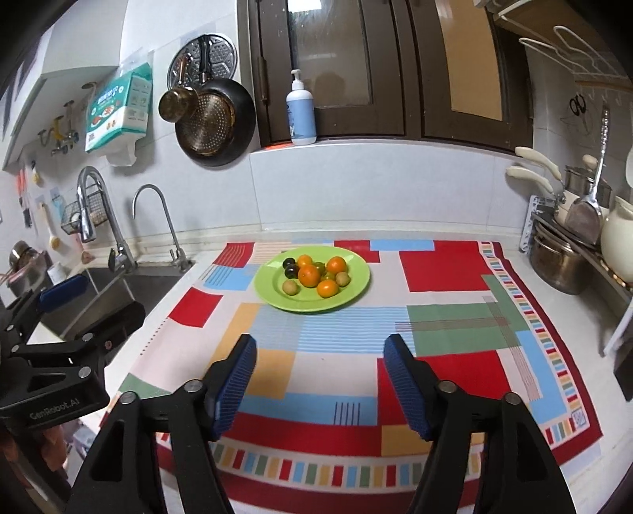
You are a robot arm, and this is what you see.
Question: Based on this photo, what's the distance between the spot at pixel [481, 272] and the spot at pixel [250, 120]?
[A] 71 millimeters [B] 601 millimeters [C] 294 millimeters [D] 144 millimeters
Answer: B

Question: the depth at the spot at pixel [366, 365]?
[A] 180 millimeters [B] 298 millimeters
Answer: B

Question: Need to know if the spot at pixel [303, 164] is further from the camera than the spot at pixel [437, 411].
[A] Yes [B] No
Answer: A

